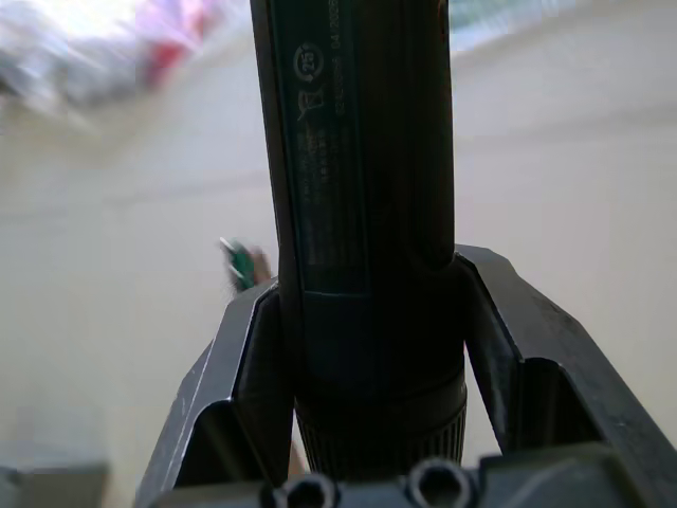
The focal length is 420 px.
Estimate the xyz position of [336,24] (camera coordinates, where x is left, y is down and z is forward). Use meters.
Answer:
(0.001, -0.033, 0.061)

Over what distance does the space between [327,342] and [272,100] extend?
4.2cm

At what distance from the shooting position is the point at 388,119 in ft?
0.211

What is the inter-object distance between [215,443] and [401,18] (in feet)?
0.224

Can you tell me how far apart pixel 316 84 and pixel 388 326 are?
0.042 m

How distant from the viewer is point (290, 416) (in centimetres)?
7.8

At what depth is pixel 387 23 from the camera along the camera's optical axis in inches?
2.39

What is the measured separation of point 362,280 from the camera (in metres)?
0.070

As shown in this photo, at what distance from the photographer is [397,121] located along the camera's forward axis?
6.5 centimetres

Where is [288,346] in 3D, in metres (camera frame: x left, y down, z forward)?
(0.010, 0.018, 0.078)

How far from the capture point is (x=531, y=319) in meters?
0.064

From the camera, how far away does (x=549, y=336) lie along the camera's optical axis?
0.062 meters

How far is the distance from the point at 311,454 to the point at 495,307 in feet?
0.155

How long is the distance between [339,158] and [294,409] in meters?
0.051

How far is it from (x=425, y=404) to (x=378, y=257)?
0.030 meters

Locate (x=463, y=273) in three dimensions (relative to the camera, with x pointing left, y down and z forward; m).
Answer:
(-0.023, 0.004, 0.078)

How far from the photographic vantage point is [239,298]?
0.261 ft

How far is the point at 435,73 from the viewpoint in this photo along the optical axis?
0.217 ft
